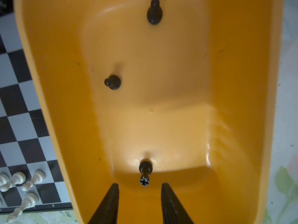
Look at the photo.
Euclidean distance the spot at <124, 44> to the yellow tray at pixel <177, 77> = 6.8 cm.
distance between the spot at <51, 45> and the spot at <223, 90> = 16.0 cm.
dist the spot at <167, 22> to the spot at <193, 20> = 2.5 cm.
